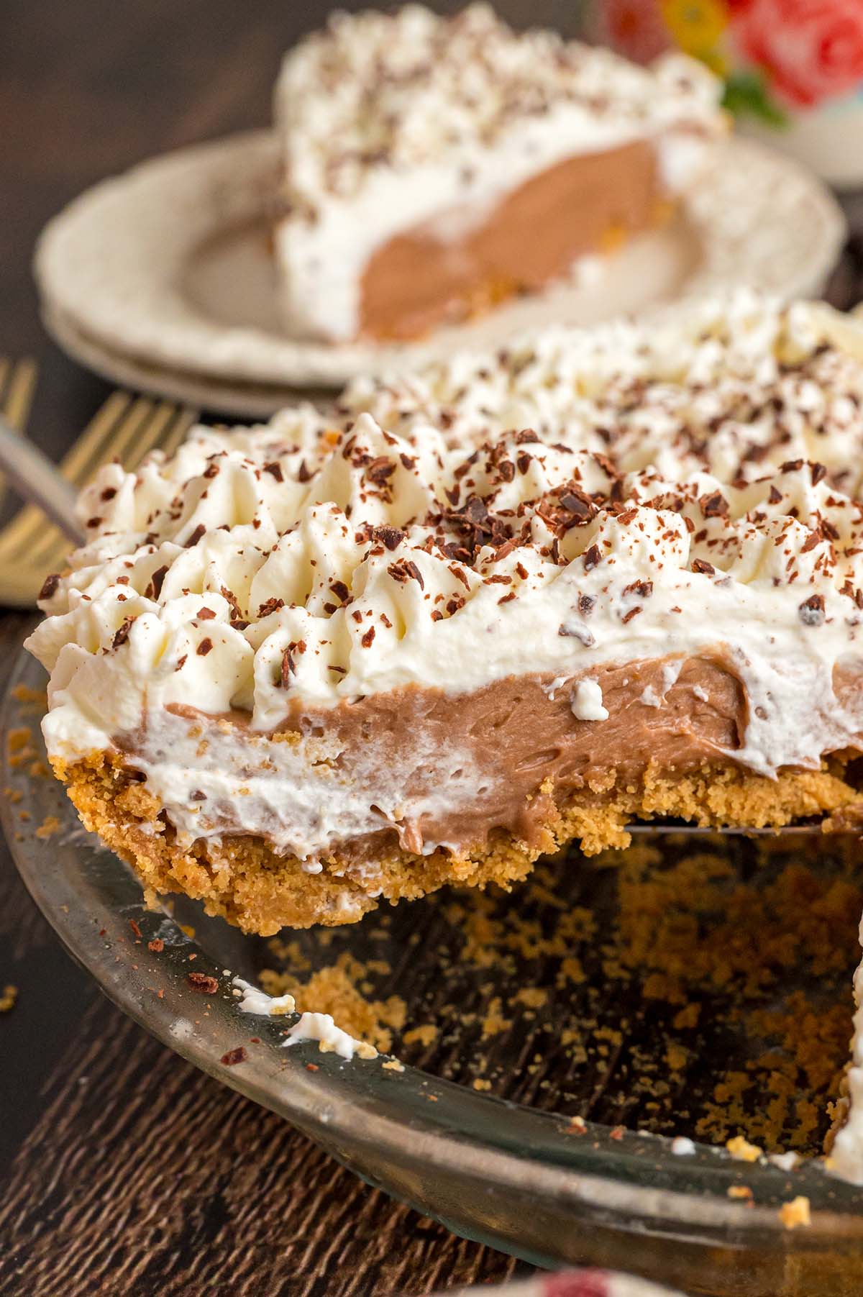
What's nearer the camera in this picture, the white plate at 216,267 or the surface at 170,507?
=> the surface at 170,507
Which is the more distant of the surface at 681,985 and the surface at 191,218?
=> the surface at 191,218
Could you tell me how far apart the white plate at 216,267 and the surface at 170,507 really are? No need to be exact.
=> 22 centimeters
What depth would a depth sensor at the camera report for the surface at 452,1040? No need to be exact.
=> 37 centimeters
